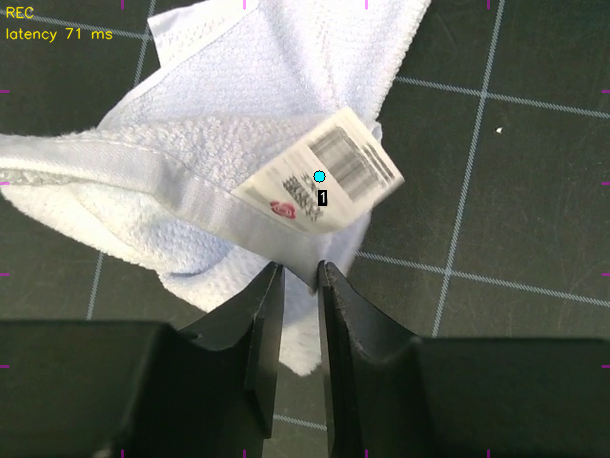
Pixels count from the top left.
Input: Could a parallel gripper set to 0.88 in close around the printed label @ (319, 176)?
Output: no
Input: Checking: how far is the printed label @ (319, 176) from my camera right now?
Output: 4.4 in
